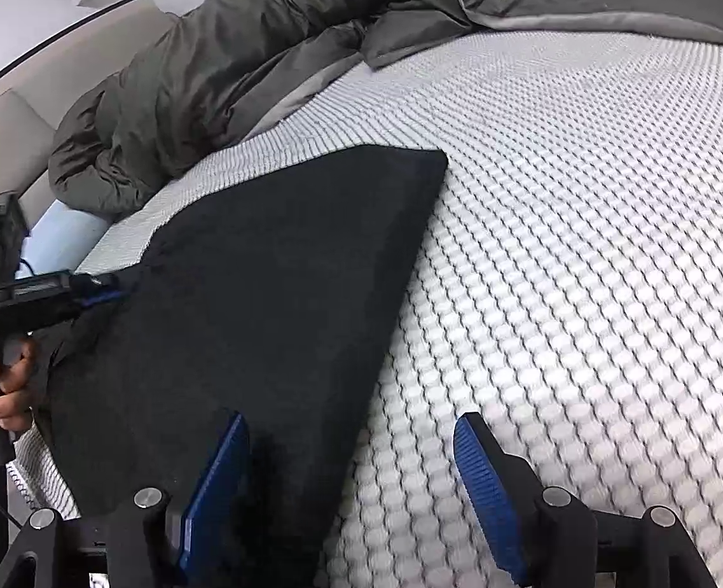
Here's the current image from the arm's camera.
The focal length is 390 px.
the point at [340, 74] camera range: 626 millimetres
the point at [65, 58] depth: 951 millimetres
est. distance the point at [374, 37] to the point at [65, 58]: 1301 millimetres
